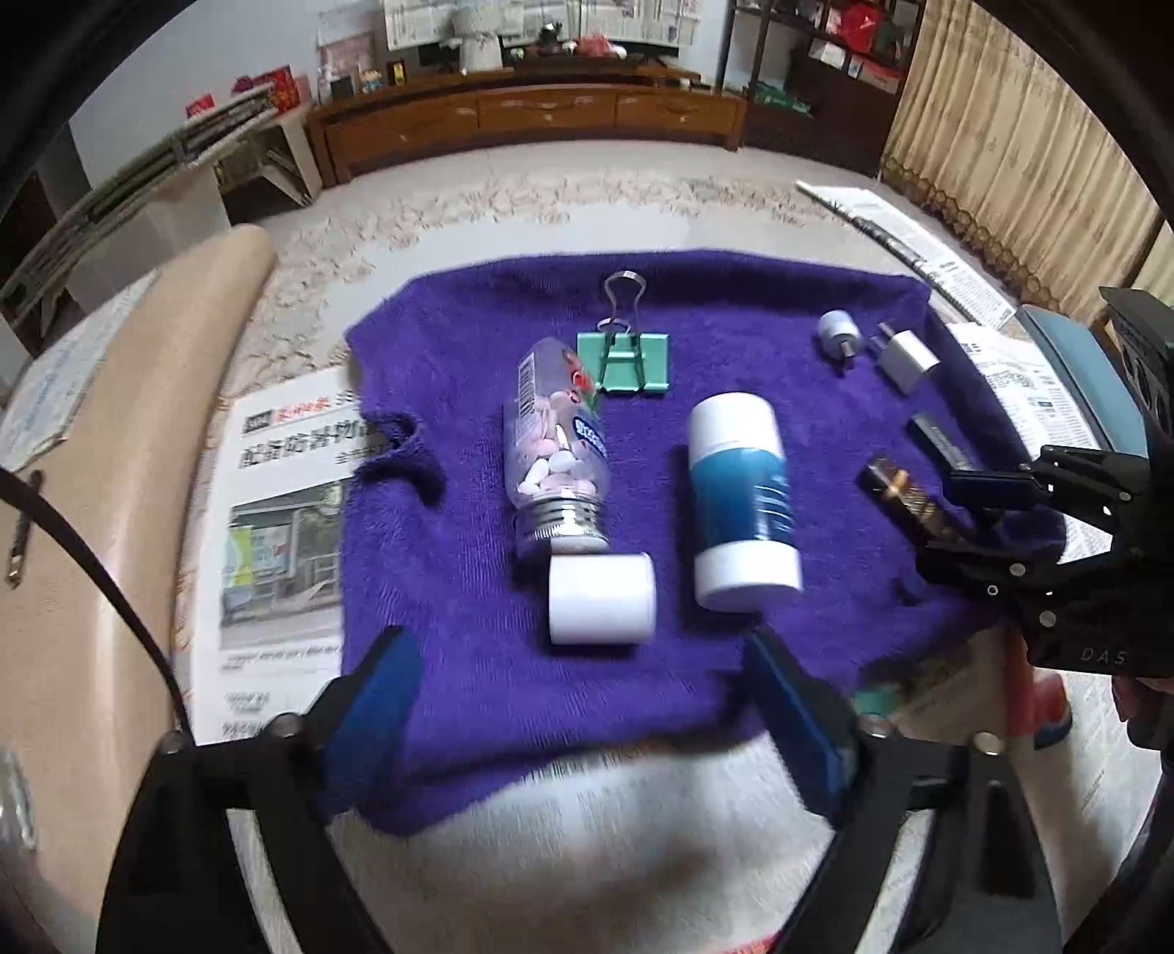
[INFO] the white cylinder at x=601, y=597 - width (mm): 31
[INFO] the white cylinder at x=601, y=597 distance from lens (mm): 128
